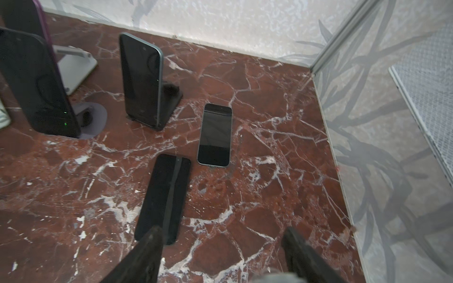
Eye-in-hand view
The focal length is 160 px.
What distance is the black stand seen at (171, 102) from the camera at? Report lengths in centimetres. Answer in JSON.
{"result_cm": 38}
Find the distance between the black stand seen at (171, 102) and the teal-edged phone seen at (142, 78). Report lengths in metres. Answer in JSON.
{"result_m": 0.11}
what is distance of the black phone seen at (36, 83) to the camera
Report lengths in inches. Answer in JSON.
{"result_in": 9}
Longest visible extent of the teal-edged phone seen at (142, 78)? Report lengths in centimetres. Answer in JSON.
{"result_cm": 15}
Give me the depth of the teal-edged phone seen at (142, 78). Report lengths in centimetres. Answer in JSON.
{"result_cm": 27}
